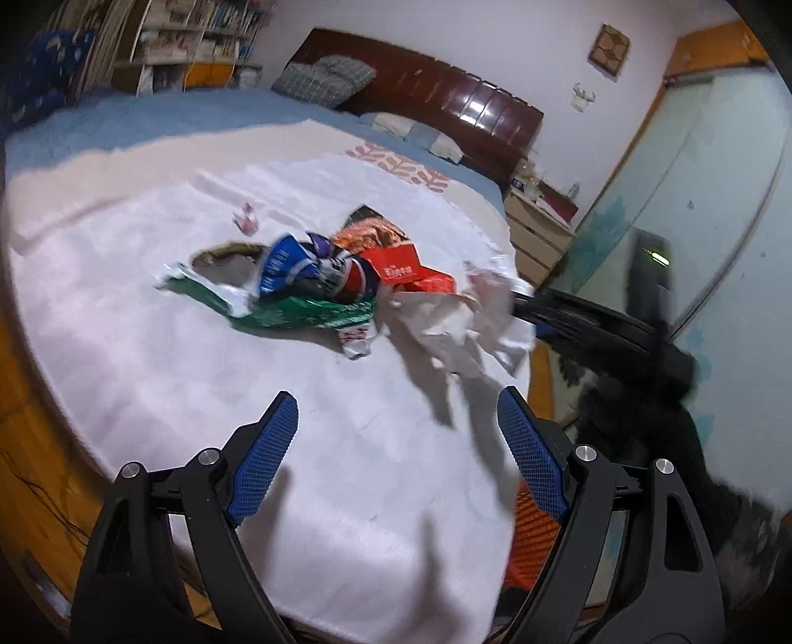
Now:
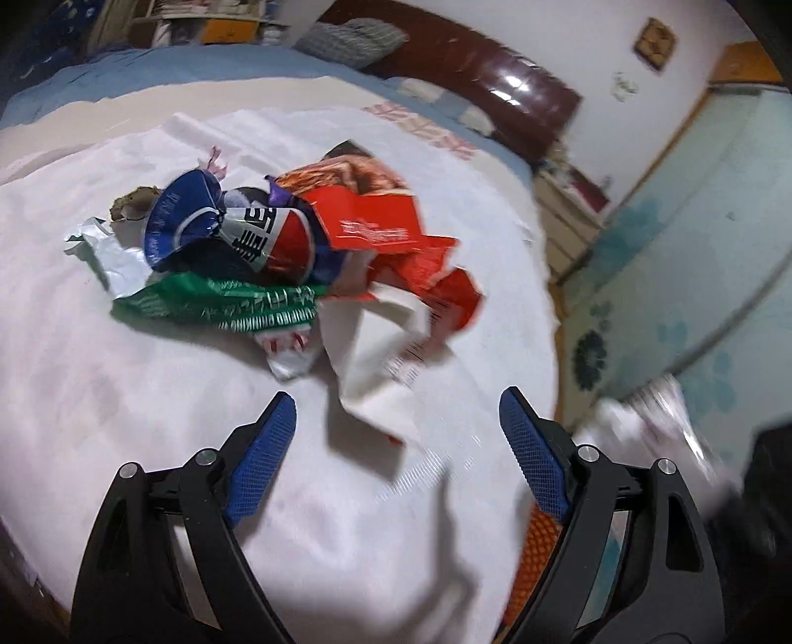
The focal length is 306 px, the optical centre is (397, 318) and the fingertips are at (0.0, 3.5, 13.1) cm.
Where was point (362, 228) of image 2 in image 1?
[395, 272]
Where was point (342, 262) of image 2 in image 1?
[377, 288]
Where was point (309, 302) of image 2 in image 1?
[368, 310]
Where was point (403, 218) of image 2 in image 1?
[409, 259]
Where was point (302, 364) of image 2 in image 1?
[364, 347]
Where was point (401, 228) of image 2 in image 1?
[408, 266]
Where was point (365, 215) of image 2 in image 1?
[391, 262]
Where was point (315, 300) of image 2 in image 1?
[371, 309]
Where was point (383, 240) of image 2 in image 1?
[399, 275]
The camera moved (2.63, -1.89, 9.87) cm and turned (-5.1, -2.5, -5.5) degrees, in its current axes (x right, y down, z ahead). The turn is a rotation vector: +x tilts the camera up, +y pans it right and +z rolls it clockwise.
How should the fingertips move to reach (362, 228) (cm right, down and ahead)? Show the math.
Same point in image 1: (395, 272)
Lens distortion: small
Corrected for the turn = (395, 272) rotated by (5.1, 2.5, 5.5) degrees = (414, 244)
Shift in x = 414 - 362 = 52 px
Pixels from centre = 414 - 397 = 17 px
Depth = (focal length * move right - pixels from centre * move ahead) / shift = (306 * 2.63 - 17 * 9.87) / 52 = (804.78 - 167.79) / 52 = 636.99 / 52 = 12.2 cm
Right of the camera: about -1.5 cm
Down from the camera: about -3.7 cm
Offset = (right, down, depth) - fingertips = (-1.5, -3.7, 12.2) - (0.0, 3.5, 13.1) = (-1.5, -7.2, -0.9) cm
Would closing now pinch that exact spot? no
